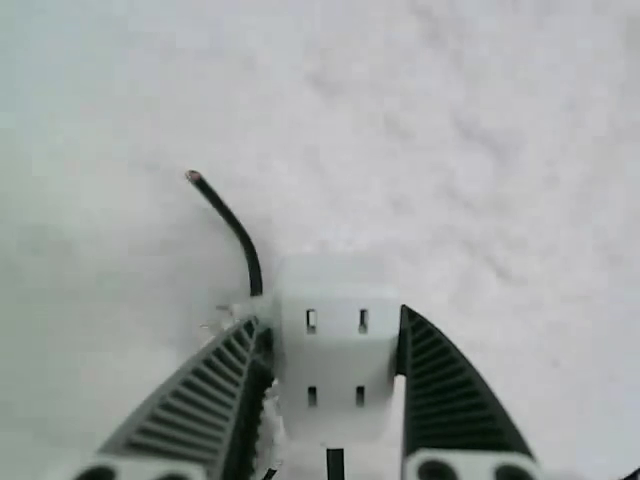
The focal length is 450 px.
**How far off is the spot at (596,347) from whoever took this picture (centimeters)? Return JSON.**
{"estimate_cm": 20.4}

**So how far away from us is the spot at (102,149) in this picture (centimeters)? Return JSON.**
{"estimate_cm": 14.2}

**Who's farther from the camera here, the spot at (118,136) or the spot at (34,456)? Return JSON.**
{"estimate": "spot at (34,456)"}

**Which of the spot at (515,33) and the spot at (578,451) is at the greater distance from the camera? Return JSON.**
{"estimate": "spot at (578,451)"}

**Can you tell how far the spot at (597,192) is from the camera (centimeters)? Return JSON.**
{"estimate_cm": 15.8}

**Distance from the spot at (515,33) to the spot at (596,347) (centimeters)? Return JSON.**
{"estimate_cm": 14.9}

